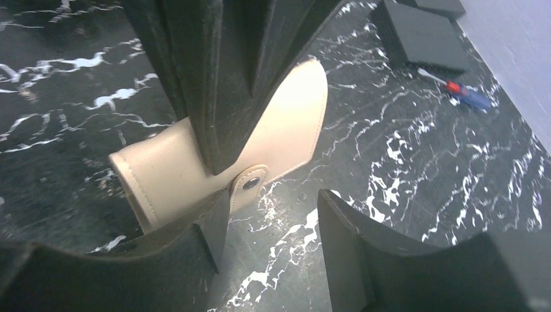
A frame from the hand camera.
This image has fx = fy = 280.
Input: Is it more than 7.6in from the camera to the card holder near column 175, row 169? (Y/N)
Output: N
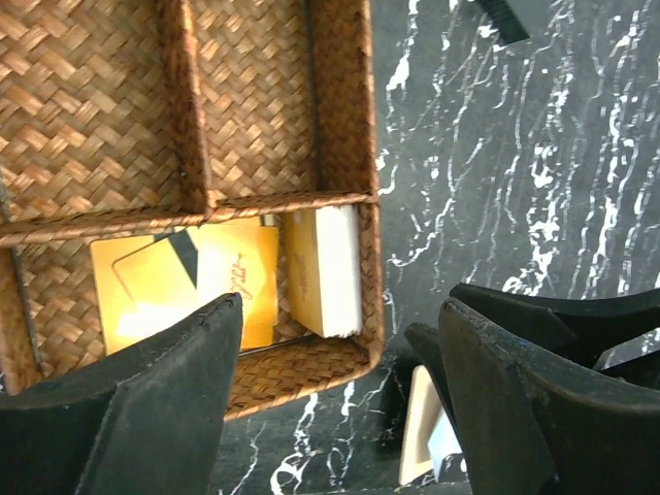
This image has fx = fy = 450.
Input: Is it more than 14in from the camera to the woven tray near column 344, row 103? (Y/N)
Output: N
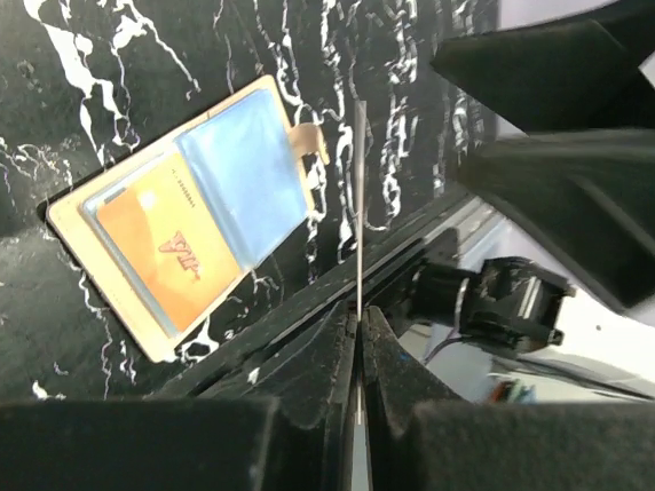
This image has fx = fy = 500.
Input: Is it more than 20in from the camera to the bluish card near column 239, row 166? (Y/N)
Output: N
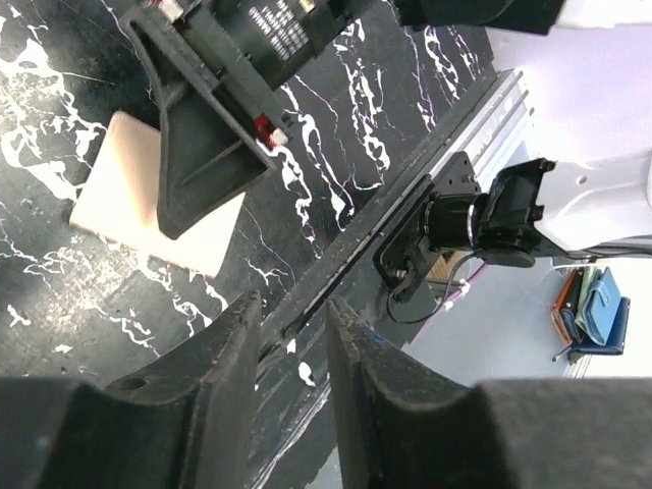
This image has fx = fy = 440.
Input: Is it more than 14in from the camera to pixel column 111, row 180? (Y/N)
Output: N
